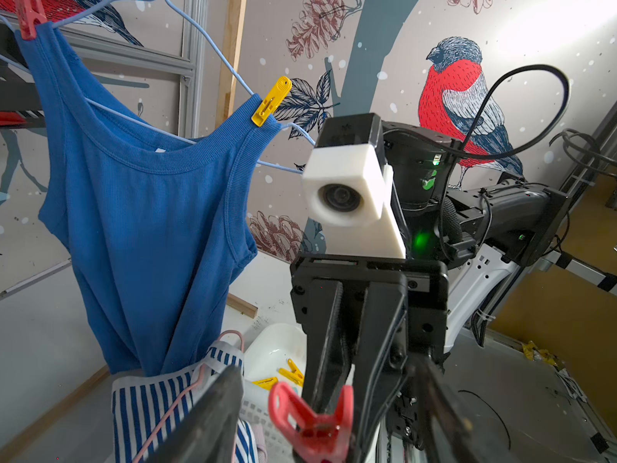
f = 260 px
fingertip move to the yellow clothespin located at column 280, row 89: Left 4.4 centimetres / up 8.5 centimetres / forward 23.5 centimetres
